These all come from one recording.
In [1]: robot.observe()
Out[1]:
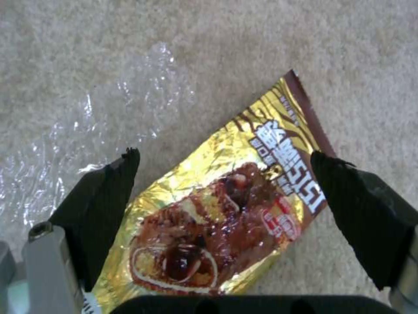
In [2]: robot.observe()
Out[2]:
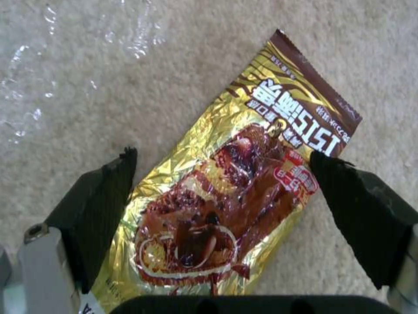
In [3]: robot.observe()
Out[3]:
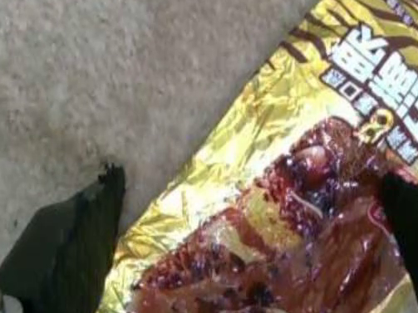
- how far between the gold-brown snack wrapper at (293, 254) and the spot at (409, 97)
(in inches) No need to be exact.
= 3
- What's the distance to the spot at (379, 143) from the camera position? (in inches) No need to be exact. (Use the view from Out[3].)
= 6
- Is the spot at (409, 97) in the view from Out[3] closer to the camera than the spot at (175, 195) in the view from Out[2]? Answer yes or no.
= No
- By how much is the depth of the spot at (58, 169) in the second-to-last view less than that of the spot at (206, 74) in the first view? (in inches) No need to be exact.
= 2
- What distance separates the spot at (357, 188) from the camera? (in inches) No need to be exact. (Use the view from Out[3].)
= 6
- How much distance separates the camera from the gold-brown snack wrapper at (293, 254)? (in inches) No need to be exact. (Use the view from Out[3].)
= 5
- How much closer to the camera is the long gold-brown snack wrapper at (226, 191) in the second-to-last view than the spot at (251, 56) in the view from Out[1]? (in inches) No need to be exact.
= 2
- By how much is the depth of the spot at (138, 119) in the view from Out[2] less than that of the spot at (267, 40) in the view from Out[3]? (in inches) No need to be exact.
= 1
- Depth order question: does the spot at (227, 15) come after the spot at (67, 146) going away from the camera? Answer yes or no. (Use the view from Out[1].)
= Yes
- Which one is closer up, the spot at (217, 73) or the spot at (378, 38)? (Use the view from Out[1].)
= spot at (217, 73)
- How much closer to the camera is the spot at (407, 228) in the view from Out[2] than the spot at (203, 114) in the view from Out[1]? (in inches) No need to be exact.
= 4
